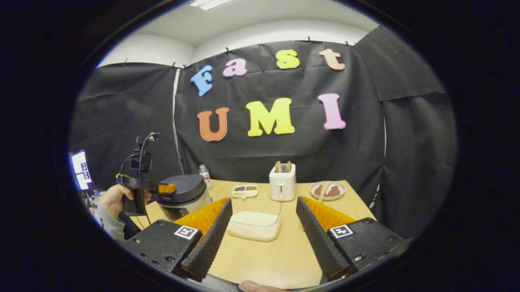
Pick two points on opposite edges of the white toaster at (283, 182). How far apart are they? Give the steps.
Physical size ≈ 12.7 cm
Opposite edges: (269, 182), (295, 182)
Size in pixels = 295 - 269 = 26 px
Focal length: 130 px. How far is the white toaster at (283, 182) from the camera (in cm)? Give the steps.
Depth = focal length · physical size / size in pixels = 130 · 12.7 / 26 = 63.5 cm
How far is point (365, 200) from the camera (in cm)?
79.7
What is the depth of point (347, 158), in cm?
81.5
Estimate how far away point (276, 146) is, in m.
0.958
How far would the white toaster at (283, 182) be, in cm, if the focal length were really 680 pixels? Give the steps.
Depth = focal length · physical size / size in pixels = 680 · 12.7 / 26 = 332.2 cm
